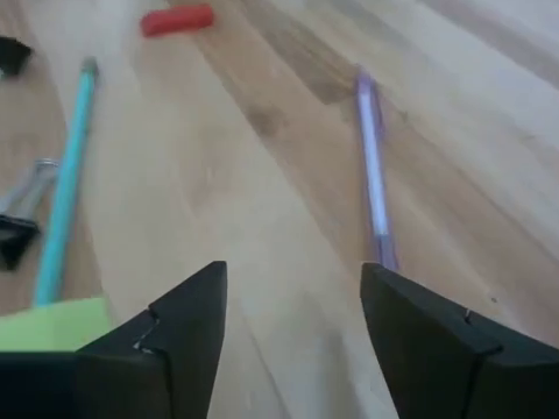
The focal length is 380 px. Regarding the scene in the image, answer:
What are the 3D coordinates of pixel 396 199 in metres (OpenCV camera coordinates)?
(0.051, -0.004, 0.168)

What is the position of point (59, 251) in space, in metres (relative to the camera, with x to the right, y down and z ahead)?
(-0.085, 0.017, 0.142)

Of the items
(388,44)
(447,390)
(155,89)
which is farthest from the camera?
(388,44)

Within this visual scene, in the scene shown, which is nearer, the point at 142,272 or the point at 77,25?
the point at 142,272

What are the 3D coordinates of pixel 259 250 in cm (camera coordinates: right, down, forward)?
(-0.8, 1.6, 14.9)

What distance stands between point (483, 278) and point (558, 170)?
79mm

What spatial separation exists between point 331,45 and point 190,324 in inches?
8.82

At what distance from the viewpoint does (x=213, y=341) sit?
0.087m

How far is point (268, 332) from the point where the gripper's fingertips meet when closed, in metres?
0.032

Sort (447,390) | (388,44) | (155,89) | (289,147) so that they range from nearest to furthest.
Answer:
(447,390), (289,147), (155,89), (388,44)

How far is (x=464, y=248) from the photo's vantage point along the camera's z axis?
154 millimetres

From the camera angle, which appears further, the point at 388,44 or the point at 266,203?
the point at 388,44

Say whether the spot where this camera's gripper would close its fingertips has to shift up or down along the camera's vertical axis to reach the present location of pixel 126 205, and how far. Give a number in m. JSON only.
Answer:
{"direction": "up", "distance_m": 0.021}

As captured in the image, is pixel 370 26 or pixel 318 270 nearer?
pixel 318 270

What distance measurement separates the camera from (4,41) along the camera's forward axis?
20.9 cm

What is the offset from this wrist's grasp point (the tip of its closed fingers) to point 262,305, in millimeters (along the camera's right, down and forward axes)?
(-11, 15, 26)

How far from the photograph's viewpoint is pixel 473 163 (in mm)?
184

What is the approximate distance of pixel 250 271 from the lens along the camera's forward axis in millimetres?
144

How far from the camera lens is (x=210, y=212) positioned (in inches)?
6.31

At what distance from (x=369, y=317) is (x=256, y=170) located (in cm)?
9.5

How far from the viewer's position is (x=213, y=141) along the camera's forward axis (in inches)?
7.39

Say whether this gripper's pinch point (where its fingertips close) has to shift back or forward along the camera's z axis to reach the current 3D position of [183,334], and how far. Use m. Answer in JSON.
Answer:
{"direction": "back", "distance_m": 0.045}

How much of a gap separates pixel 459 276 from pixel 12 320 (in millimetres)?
160

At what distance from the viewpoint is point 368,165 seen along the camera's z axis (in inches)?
7.04

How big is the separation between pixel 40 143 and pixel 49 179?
0.091 feet

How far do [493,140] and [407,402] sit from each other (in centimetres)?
15.9

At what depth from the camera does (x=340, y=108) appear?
20.7cm
